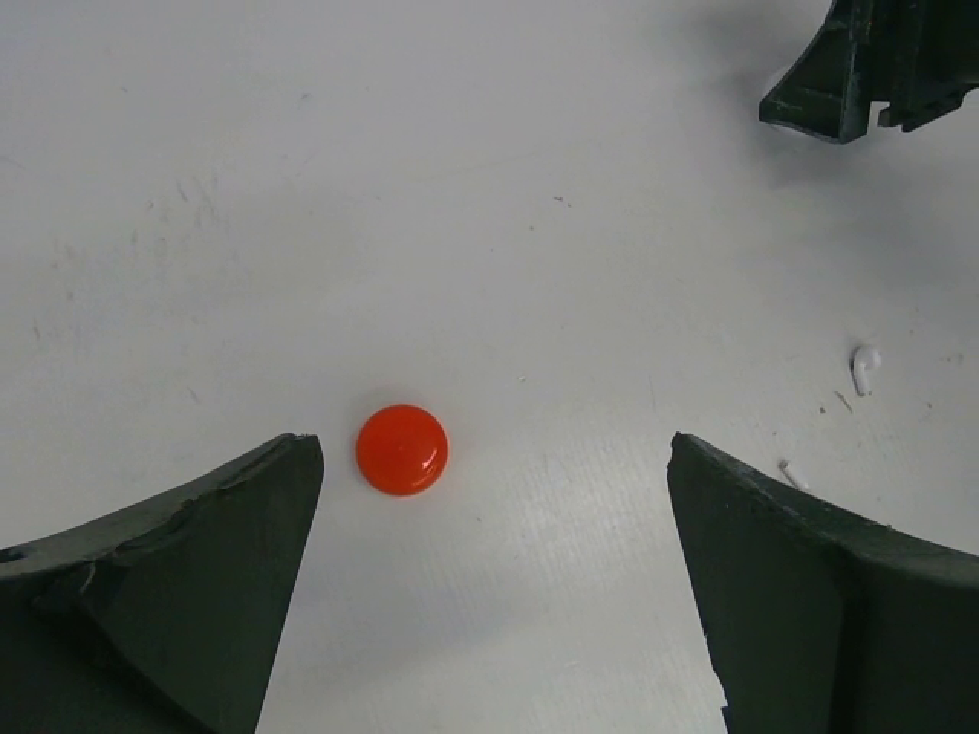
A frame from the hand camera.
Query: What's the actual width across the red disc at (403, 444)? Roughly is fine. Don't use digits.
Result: Five centimetres.
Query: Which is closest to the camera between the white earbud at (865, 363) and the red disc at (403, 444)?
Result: The red disc.
